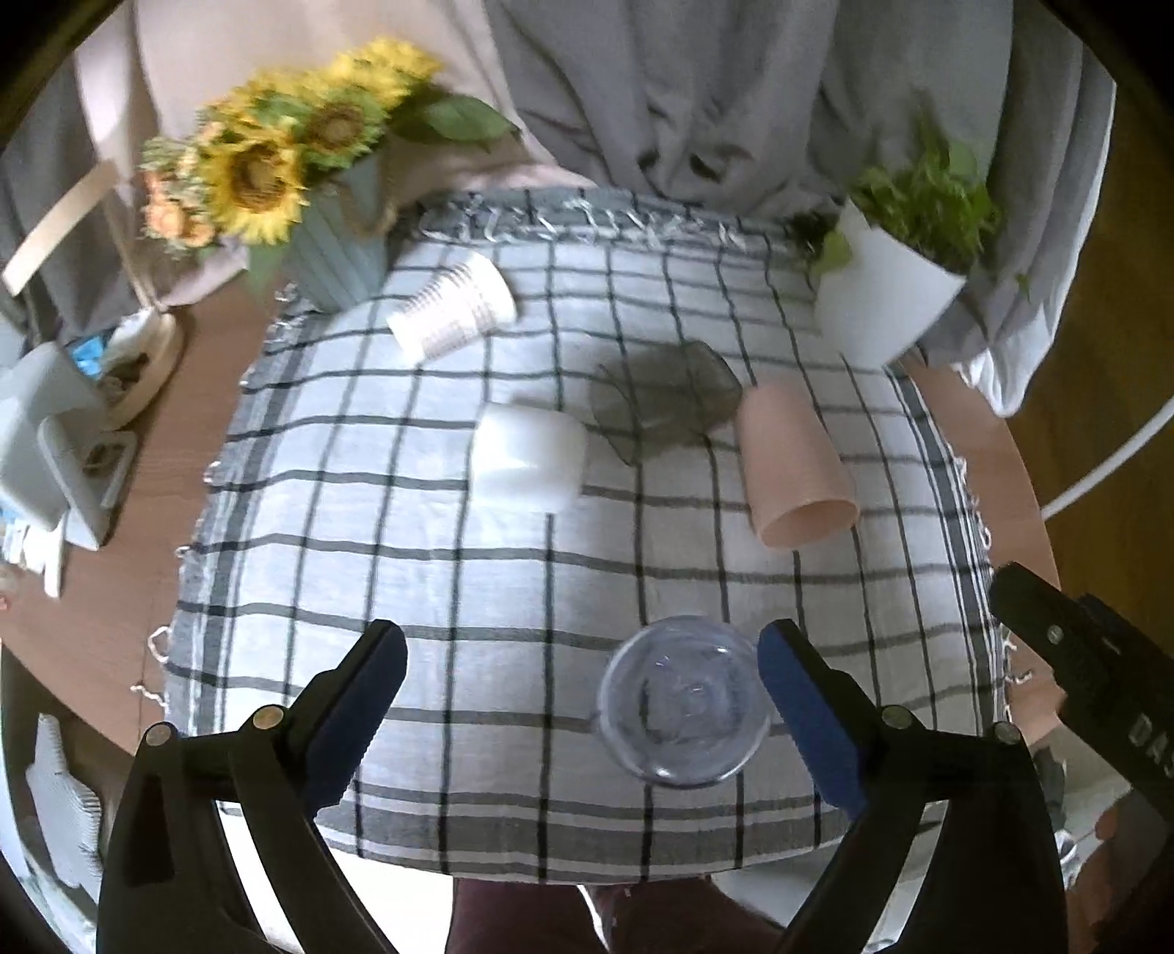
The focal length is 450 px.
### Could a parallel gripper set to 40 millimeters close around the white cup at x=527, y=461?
No.

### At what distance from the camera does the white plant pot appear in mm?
About 330 millimeters.

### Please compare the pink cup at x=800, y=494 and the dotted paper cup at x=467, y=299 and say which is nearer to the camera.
The pink cup.

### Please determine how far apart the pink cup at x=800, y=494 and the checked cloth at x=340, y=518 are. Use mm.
About 310 millimeters.

